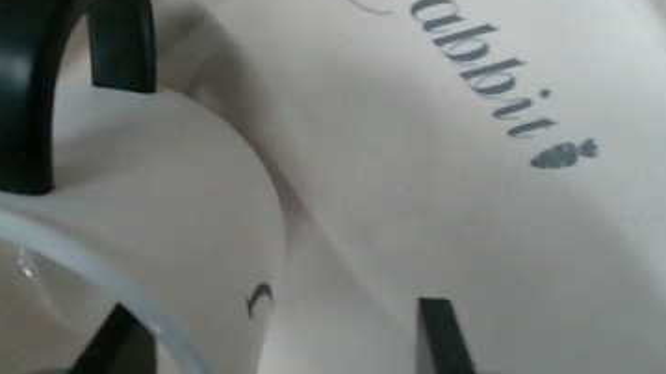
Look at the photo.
The white cup near column 8, row 282 is the target. How far do I shift sideways and vertically to align? Measure in millimeters.
Left by 76mm, up by 7mm
